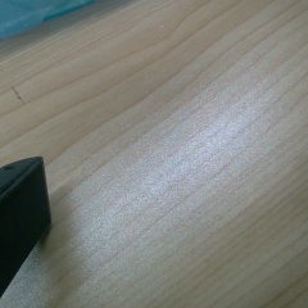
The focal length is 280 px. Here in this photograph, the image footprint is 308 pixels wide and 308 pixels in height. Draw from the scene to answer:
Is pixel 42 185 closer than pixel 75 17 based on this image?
Yes

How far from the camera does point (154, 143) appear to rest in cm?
12.7

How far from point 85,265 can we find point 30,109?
7.8 cm

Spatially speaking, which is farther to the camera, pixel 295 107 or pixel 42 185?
pixel 295 107

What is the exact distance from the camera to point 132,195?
0.390 ft

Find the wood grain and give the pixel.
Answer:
(214,146)

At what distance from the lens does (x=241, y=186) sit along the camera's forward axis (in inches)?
4.67

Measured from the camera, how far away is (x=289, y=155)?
0.403 feet

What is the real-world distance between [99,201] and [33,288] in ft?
0.133

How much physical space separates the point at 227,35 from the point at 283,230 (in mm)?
103

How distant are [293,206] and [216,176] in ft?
0.111

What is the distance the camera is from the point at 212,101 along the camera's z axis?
134 millimetres

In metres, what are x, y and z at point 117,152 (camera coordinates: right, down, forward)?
(-0.017, -0.001, 0.126)

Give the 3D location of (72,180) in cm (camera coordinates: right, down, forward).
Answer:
(-3.6, 1.2, 12.3)

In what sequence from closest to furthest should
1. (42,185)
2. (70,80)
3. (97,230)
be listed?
(42,185) < (97,230) < (70,80)

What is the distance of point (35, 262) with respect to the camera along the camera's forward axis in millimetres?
111

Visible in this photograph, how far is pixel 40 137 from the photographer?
131 mm

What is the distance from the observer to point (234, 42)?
0.480 ft
